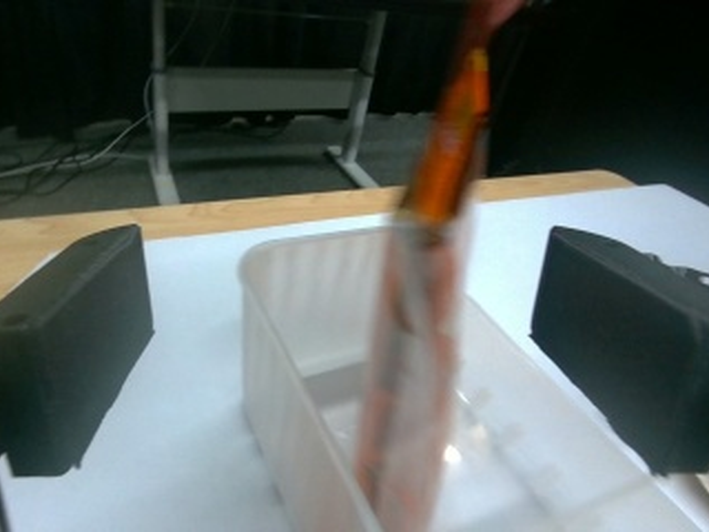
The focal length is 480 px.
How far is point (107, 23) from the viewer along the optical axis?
1727 millimetres

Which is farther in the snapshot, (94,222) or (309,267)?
(94,222)

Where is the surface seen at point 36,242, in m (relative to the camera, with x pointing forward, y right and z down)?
(0.348, -0.245, -0.018)

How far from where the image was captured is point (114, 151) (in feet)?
5.95

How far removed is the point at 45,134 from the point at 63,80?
22.7cm

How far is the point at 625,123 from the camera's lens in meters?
1.16

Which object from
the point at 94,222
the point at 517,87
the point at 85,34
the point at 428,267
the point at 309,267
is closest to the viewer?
the point at 428,267

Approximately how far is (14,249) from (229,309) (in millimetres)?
179

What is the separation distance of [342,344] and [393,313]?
0.19m

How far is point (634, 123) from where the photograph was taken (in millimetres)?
1144

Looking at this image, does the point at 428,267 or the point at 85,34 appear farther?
the point at 85,34

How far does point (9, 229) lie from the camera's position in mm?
356

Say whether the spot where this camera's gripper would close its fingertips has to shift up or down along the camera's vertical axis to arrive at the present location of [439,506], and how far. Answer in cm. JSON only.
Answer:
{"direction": "down", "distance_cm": 12.1}

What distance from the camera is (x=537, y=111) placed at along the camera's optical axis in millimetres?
1416

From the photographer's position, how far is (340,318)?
0.28 meters

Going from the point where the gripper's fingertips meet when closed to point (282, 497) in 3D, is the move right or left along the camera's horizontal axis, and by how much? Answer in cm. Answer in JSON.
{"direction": "left", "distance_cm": 2.8}

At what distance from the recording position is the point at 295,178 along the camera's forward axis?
6.278 feet

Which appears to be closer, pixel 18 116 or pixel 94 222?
pixel 94 222

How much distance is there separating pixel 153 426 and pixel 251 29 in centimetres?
189.1

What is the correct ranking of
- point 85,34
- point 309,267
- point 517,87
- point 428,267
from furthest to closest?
1. point 85,34
2. point 517,87
3. point 309,267
4. point 428,267

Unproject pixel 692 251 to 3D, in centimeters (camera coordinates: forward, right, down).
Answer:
(51.5, 34.0, -1.5)

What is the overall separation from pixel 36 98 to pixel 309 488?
6.780ft

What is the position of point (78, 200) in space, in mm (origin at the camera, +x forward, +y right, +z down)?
(1527, -922, -219)

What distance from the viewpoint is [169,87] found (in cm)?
153.4

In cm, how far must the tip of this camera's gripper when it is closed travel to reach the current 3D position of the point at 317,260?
13.5

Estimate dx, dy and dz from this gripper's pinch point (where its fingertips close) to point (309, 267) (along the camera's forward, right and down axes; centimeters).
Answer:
(13.4, -1.8, 0.5)

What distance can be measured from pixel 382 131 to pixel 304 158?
0.53 metres
